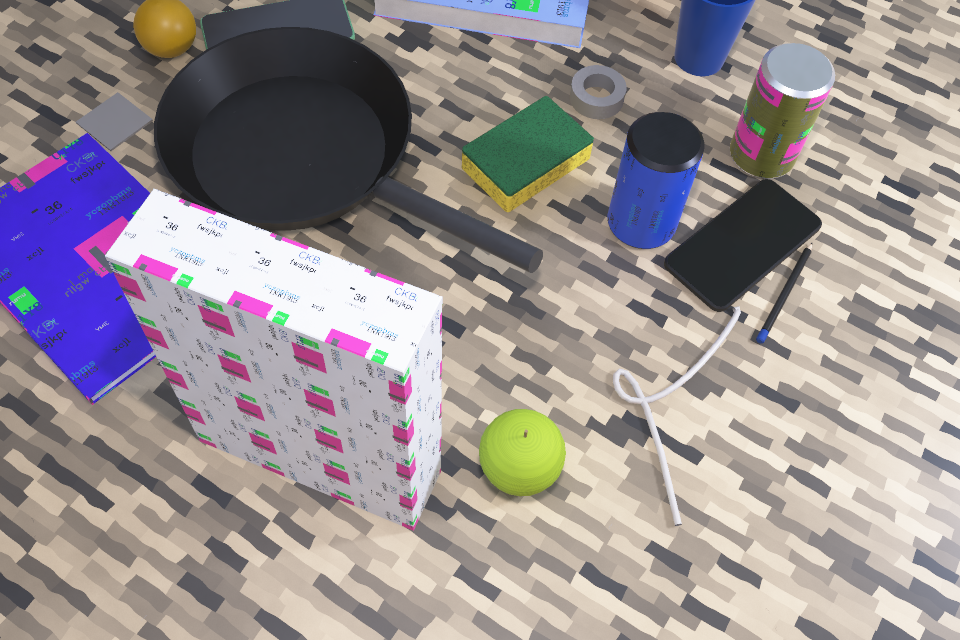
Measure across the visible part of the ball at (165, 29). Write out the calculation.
True size ≈ 5.8 cm
Opposite edges: (134, 29), (195, 29)
Size in the image = 195 − 134 = 61 px
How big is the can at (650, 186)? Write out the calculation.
True size ≈ 13.0 cm
Opposite edges: (631, 246), (675, 114)
Size in the image = √((675 − 631)² + (246 − 114)²) = 139 px
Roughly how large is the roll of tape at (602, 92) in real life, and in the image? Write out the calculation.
True size ≈ 5.5 cm
Opposite edges: (571, 86), (624, 97)
Size in the image = √((624 − 571)² + (97 − 86)²) = 54 px
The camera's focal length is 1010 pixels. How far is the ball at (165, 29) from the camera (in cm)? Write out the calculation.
Depth = focal length × true size ÷ size in the image = 1010 × 5.8 ÷ 61 = 96.0 cm
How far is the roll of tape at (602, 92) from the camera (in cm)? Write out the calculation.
Depth = focal length × true size ÷ size in the image = 1010 × 5.5 ÷ 54 = 102.9 cm
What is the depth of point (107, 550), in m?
0.79
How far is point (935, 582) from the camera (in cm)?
79.7
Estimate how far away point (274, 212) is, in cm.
94.7
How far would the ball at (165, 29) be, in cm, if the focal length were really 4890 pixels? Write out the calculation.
Depth = focal length × true size ÷ size in the image = 4890 × 5.8 ÷ 61 = 465.0 cm
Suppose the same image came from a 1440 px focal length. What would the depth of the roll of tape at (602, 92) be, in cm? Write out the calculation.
Depth = focal length × true size ÷ size in the image = 1440 × 5.5 ÷ 54 = 146.7 cm
